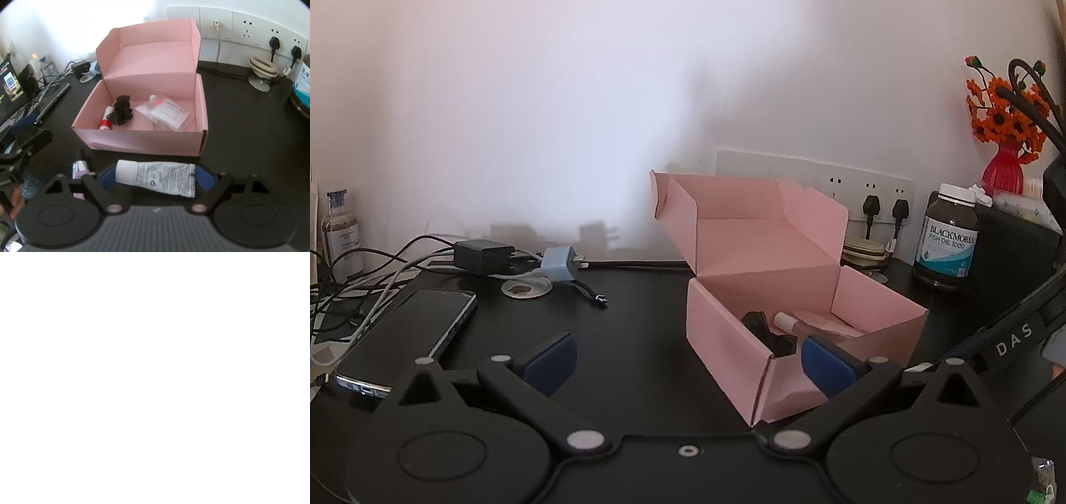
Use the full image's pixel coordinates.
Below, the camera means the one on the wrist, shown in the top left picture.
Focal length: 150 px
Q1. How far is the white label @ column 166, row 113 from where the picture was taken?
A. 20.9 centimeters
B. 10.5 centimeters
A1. A

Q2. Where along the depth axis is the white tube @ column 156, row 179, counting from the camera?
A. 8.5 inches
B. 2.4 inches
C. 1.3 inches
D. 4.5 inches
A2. D

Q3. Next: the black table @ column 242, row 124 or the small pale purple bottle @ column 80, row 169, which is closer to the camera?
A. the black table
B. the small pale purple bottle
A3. B

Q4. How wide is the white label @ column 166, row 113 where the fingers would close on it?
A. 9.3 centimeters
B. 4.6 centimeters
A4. B

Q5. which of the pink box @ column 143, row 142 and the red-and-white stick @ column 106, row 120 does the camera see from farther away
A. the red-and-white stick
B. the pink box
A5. A

